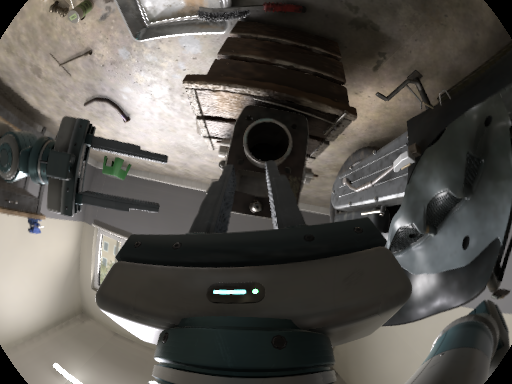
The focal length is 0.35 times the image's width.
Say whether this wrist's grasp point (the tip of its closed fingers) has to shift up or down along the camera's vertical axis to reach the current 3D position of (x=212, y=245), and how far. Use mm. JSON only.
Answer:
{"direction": "down", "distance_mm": 46}

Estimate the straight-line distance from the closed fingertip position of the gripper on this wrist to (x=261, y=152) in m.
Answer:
0.146

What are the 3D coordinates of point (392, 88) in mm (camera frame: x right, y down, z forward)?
(425, -322, 379)

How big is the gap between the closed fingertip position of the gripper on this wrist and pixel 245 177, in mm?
135

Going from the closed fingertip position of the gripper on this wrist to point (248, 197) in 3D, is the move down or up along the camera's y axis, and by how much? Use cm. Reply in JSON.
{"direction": "down", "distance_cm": 3.1}

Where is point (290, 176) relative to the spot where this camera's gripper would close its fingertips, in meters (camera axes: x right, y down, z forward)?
(0.058, 0.000, 0.058)

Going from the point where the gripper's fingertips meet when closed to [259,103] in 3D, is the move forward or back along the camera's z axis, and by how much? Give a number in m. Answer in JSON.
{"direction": "forward", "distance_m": 0.059}

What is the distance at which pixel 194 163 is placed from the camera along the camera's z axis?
1.511 meters

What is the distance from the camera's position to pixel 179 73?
50.2 centimetres

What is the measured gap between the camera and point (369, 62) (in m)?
0.330

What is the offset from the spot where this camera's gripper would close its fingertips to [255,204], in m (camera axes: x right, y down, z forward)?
(0.005, 0.039, 0.028)

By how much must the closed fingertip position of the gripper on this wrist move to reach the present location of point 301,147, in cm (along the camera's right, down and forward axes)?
(7.6, -4.6, 5.9)

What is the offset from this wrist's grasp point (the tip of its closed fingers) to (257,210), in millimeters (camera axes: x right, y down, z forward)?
(8, 47, 28)

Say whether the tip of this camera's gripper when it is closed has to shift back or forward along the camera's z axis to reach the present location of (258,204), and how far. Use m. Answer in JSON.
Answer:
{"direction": "forward", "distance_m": 0.028}

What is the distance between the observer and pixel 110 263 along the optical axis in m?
3.298

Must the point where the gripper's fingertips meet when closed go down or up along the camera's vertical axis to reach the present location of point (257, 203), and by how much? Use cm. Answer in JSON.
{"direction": "down", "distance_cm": 3.8}

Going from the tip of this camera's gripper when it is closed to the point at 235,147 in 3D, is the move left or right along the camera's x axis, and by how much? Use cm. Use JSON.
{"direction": "left", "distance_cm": 2.5}
